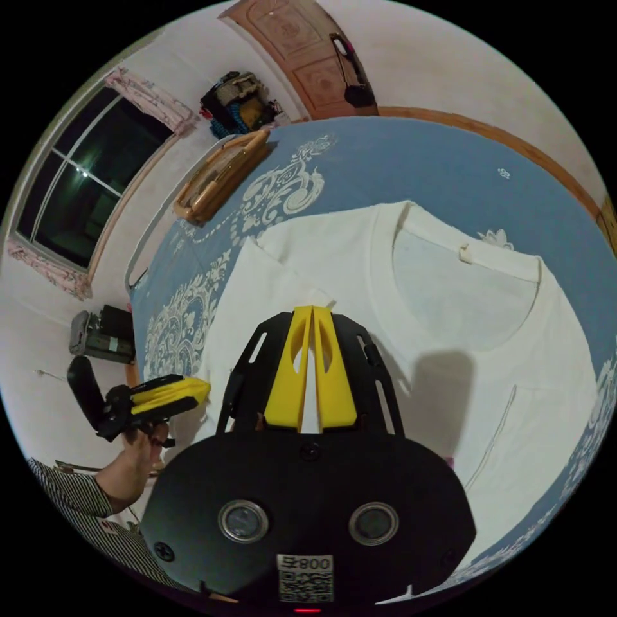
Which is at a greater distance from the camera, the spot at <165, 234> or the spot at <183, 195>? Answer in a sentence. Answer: In this photo, of the spot at <165, 234> and the spot at <183, 195>, the more distant one is the spot at <165, 234>.
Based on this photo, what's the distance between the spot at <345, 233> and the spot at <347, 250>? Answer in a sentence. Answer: The distance separating the spot at <345, 233> and the spot at <347, 250> is roughly 40 mm.
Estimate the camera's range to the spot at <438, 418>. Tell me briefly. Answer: The spot at <438, 418> sits 183 mm from the camera.
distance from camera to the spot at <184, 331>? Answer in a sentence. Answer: Looking through the camera, the spot at <184, 331> is about 478 mm away.
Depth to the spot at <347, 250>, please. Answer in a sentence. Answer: From the viewpoint of this photo, the spot at <347, 250> is 308 mm away.
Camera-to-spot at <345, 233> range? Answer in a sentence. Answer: Along the camera's viewing axis, the spot at <345, 233> is 319 mm out.
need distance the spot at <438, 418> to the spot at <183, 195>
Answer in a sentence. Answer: The distance separating the spot at <438, 418> and the spot at <183, 195> is roughly 1350 mm.
